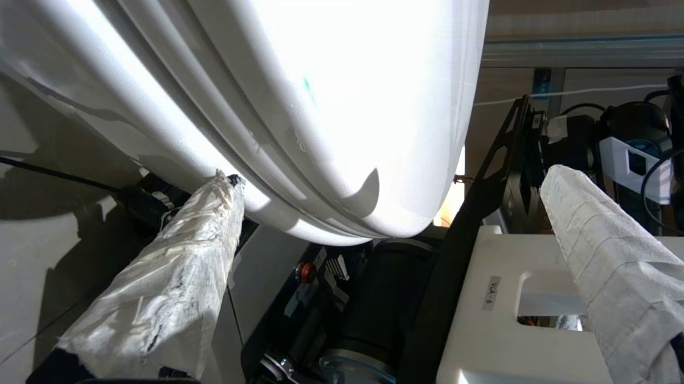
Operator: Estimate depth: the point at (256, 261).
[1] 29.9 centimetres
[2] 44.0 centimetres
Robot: [2]
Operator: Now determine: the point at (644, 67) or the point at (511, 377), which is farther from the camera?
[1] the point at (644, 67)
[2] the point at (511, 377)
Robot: [1]
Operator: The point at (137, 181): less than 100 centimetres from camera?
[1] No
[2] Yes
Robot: [2]
